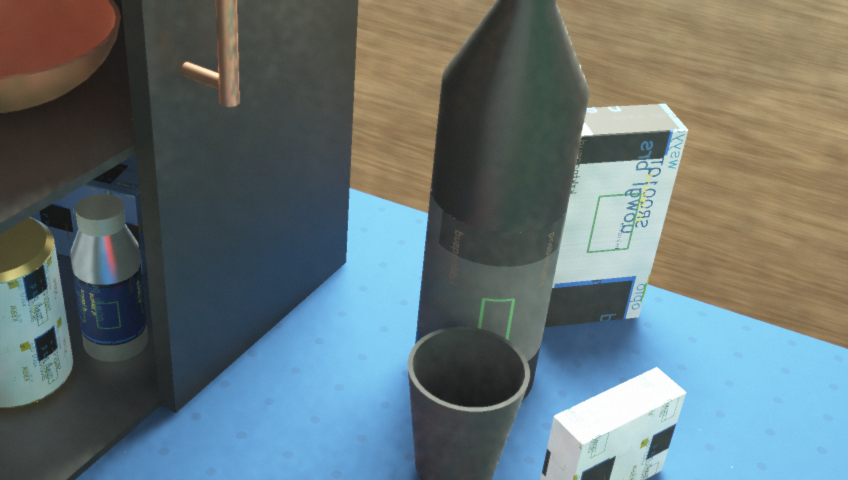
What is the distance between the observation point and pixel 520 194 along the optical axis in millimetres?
615

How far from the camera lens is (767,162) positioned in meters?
1.049

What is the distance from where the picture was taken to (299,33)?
661 mm

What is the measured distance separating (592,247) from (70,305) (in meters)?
0.385

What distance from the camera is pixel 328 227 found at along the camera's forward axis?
0.793 metres

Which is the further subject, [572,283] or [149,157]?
[572,283]

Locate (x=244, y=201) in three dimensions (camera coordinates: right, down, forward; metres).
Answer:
(-0.116, -0.025, 0.676)

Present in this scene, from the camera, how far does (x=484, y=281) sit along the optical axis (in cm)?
65.3

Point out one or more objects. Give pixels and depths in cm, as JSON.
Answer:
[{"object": "box", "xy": [616, 432], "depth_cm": 62.5}, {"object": "cup", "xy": [463, 381], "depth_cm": 67.8}]

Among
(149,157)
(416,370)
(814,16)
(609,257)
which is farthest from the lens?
(814,16)

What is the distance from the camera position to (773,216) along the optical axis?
3.535 feet

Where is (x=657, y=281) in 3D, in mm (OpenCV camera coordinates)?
(263, 47, 1178)

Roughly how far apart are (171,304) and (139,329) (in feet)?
0.304

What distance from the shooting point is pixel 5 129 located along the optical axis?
0.585 meters

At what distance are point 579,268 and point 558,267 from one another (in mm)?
17

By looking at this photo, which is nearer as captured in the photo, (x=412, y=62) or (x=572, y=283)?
(x=572, y=283)

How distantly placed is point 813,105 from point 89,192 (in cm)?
66.7

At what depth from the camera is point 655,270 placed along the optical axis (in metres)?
1.171
